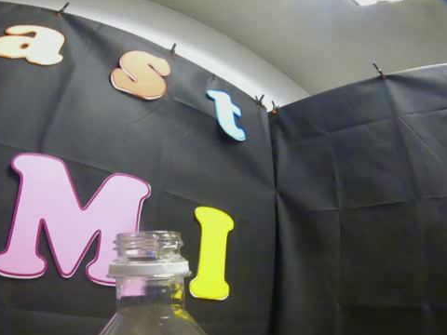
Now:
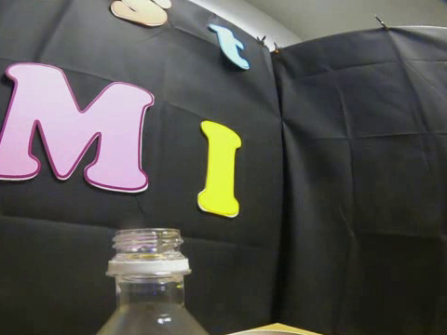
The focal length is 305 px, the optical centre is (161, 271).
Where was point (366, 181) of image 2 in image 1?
[354, 254]
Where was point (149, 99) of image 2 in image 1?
[146, 190]
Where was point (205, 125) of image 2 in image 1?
[199, 211]
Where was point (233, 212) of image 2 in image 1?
[223, 295]
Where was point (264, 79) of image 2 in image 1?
[261, 147]
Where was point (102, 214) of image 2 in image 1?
[102, 306]
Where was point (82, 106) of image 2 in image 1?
[83, 203]
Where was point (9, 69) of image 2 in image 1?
[15, 160]
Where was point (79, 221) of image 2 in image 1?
[82, 314]
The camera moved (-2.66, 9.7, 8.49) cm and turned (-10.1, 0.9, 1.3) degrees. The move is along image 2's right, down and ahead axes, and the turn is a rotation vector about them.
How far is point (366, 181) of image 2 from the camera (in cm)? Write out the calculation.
Match in image 1: (354, 254)
Lens distortion: too large to triangulate
Depth by eye ~ 79.0 cm
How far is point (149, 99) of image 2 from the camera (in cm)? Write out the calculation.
Match in image 1: (146, 190)
Lens distortion: too large to triangulate
Depth by eye ~ 59.1 cm
